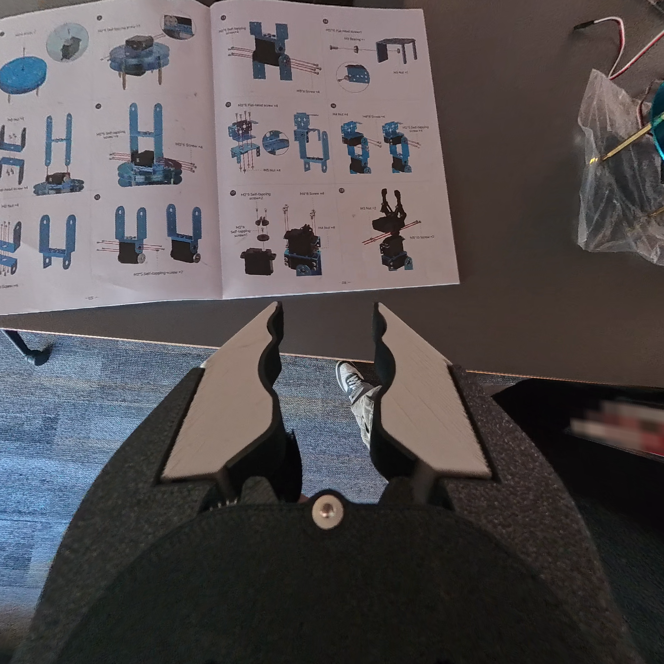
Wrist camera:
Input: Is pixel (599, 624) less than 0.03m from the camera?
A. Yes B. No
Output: B
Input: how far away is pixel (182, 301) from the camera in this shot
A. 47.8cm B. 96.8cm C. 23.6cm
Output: C
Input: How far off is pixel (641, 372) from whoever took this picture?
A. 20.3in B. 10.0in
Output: B
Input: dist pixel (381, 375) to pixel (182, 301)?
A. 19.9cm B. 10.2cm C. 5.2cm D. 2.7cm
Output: A
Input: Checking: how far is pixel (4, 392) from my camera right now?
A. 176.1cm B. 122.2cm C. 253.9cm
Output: B
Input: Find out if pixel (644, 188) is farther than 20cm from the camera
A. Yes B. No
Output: A
